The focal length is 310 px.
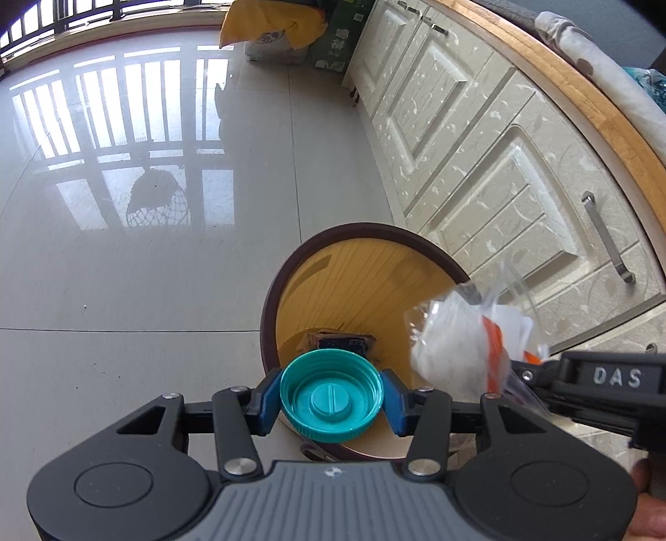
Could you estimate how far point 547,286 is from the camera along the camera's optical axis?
0.296 m

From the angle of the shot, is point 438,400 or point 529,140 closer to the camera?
point 438,400

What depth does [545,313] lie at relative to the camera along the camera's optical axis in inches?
11.75

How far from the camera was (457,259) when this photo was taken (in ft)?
1.501

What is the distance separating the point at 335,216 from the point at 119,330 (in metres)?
0.481

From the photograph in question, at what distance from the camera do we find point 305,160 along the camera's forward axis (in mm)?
700

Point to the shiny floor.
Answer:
[137, 270]

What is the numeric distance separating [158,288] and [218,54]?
103.5cm

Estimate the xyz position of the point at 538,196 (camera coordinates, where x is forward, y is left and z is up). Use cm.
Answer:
(29.6, -24.6, 12.9)

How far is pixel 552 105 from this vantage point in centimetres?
24.0

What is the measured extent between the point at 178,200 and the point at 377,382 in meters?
0.600

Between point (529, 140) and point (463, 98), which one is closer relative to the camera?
point (529, 140)

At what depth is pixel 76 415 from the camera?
35.0 cm

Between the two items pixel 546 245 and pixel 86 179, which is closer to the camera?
pixel 546 245

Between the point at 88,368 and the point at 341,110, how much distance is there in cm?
94.3

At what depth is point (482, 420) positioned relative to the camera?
0.278 ft

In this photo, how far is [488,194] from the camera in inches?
14.93

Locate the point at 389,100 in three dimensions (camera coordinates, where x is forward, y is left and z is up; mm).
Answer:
(627, -139, 494)
